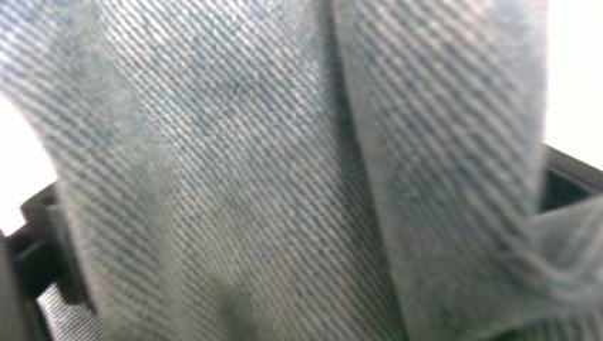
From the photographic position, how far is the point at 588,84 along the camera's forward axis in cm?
18.0

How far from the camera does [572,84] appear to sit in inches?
7.08
